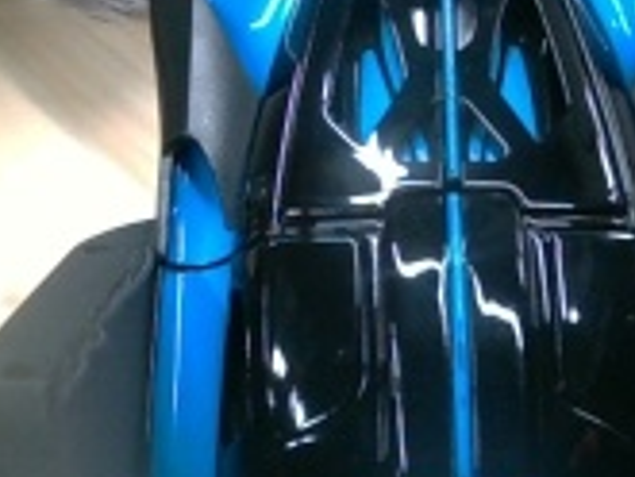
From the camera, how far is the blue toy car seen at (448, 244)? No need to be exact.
8 centimeters

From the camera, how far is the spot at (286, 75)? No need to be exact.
9 centimeters

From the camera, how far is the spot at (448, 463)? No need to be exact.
8 centimeters

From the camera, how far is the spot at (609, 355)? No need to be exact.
8 centimeters

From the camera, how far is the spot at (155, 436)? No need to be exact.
8 centimeters

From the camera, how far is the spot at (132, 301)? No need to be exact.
8 centimeters

